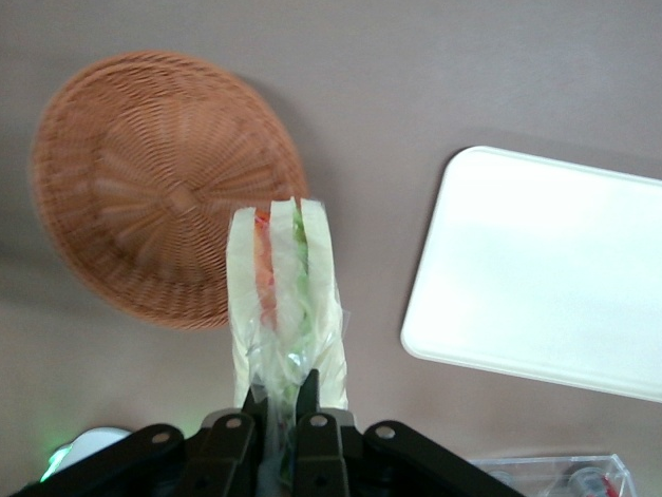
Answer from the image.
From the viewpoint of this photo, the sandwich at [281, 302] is 14.0 centimetres away.
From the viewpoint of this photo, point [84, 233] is 47.3 centimetres away.
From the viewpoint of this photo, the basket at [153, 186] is 46.7 centimetres away.
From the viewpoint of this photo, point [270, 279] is 14.4 centimetres away.
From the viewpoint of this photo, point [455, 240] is 46.9 centimetres away.
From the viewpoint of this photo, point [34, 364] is 57.9 centimetres away.
